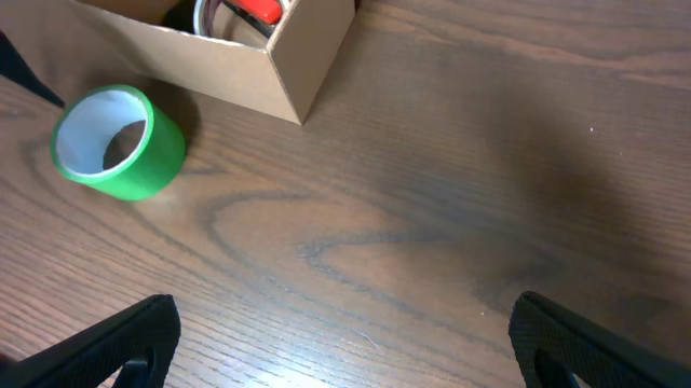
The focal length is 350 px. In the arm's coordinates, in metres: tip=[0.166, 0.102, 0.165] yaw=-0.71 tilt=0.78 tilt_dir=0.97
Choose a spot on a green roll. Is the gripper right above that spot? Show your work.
Green roll: pixel (116, 106)
Where the gripper would land: (369, 319)
Offset right in the picture ≈ -0.217 m
Offset up in the picture ≈ 0.175 m
Picture right, in the arm's axes = (cos(yaw), sin(yaw)) = (cos(-0.71), sin(-0.71)) = (0.758, -0.652)
Picture up, in the arm's axes = (-sin(yaw), cos(yaw)) = (0.652, 0.758)
Move = offset right × picture right + offset up × picture up = -0.217 × (0.758, -0.652) + 0.175 × (0.652, 0.758) = (-0.050, 0.274) m
Goal = tip + move = (0.166, 0.102) + (-0.050, 0.274) = (0.116, 0.376) m
Length of the move = √((-0.050)² + 0.274²) = 0.279 m
Lined up (within 0.02 m)? 0.279 ≥ 0.02, so no
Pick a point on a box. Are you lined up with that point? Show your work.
Box: pixel (265, 79)
Where the gripper would land: (369, 319)
Offset right in the picture ≈ -0.071 m
Offset up in the picture ≈ 0.168 m
Picture right, in the arm's axes = (cos(yaw), sin(yaw)) = (cos(-0.71), sin(-0.71)) = (0.758, -0.652)
Picture up, in the arm's axes = (-sin(yaw), cos(yaw)) = (0.652, 0.758)
Move = offset right × picture right + offset up × picture up = -0.071 × (0.758, -0.652) + 0.168 × (0.652, 0.758) = (0.056, 0.174) m
Goal = tip + move = (0.166, 0.102) + (0.056, 0.174) = (0.222, 0.276) m
Length of the move = √(0.056² + 0.174²) = 0.183 m
Lined up (within 0.02 m)? 0.183 ≥ 0.02, so no
